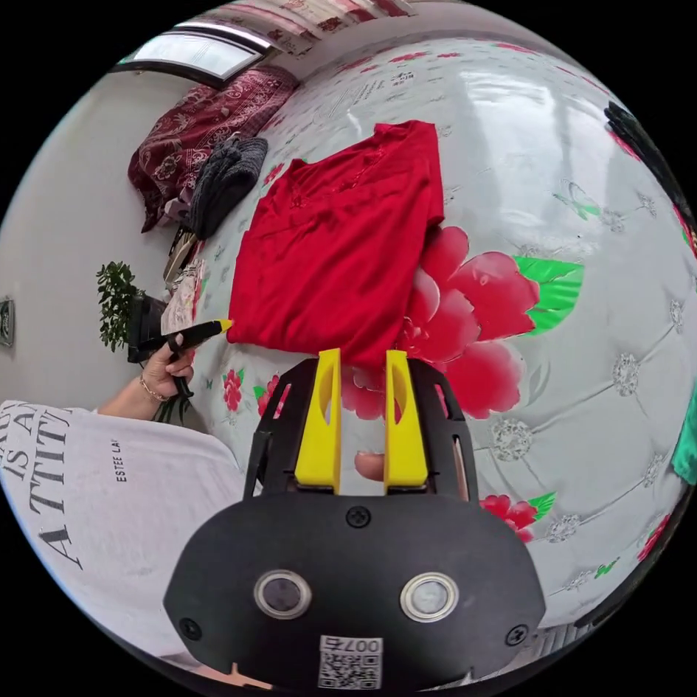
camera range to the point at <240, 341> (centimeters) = 30.1
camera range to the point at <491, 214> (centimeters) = 12.7
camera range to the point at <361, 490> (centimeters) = 16.9
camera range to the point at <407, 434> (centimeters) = 6.9
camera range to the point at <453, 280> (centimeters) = 14.4
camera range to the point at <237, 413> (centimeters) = 31.3
